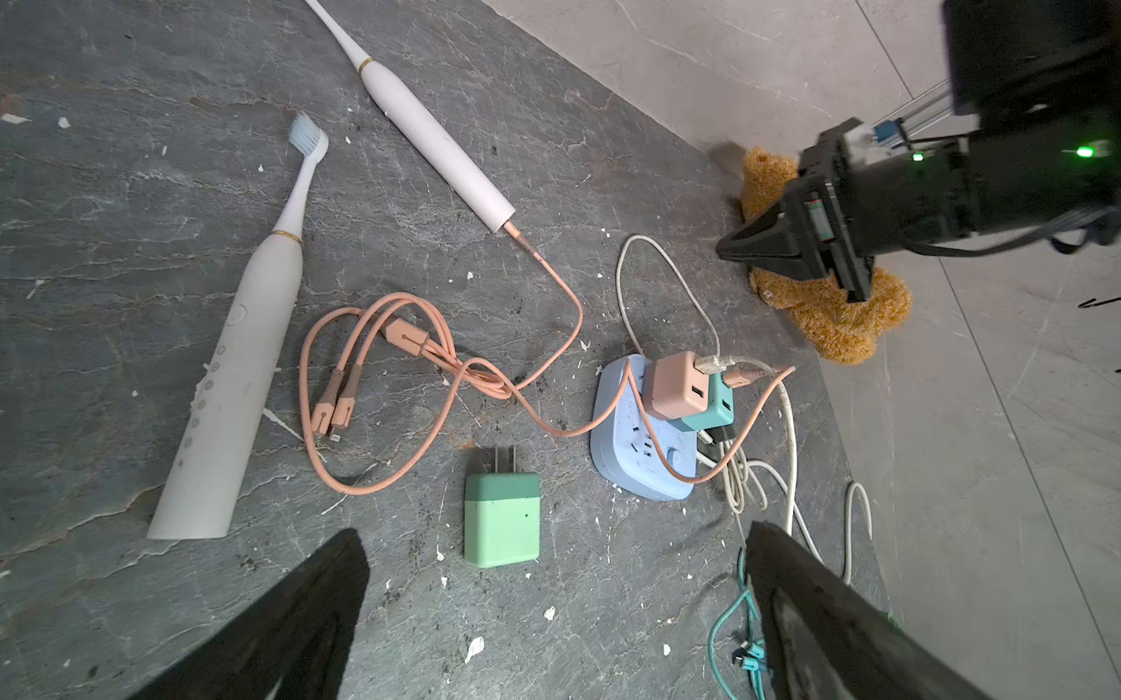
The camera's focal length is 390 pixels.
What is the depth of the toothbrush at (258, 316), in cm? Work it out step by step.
Actual size ≈ 20.7 cm
Edges: (185, 538), (321, 129)
Size in the image = √((321 - 185)² + (538 - 129)²) = 431 px
Distance from the camera = focal length · actual size / size in the image = 390 · 20.7 / 431 = 18.7 cm
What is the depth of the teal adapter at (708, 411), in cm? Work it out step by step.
Actual size ≈ 4.3 cm
Edges: (692, 430), (730, 387)
Size in the image = √((730 - 692)² + (430 - 387)²) = 57 px
Distance from the camera = focal length · actual size / size in the image = 390 · 4.3 / 57 = 29.4 cm
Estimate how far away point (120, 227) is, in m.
0.183
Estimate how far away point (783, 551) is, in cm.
8.4
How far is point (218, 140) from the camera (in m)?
0.218
